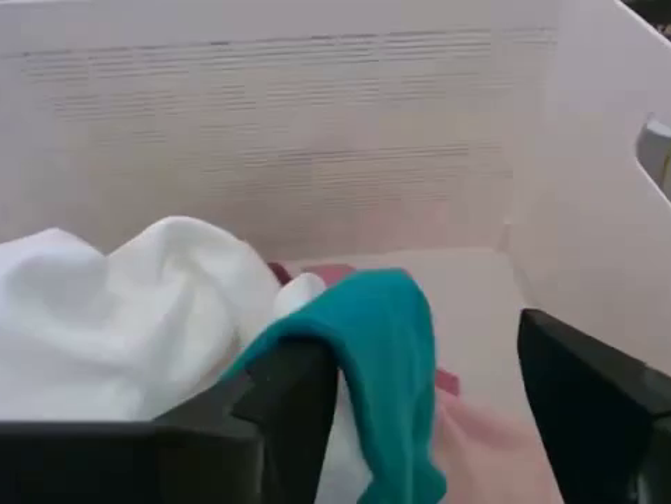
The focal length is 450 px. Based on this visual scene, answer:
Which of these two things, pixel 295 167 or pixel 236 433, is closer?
pixel 236 433

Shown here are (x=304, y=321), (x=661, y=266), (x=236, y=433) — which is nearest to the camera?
(x=236, y=433)

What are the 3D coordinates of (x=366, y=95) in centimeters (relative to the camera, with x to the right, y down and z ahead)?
(2.1, -10.3, 29.8)

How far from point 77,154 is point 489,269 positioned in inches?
12.53

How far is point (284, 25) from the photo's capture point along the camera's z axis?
0.270m

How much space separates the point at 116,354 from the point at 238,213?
210 millimetres

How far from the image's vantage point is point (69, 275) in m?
0.173

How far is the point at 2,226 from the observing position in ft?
0.905

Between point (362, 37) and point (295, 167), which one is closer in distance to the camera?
point (362, 37)

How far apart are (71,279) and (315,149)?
19.2 cm

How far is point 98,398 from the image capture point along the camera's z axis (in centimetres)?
16.4

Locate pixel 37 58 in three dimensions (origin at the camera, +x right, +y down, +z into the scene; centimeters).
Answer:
(-17.5, -11.4, 28.5)

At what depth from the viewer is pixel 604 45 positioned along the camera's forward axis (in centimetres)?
23.5

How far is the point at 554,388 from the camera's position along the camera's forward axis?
0.268 feet

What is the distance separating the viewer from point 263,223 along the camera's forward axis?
37.4 cm

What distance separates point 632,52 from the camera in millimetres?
213

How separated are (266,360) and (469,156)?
285 mm
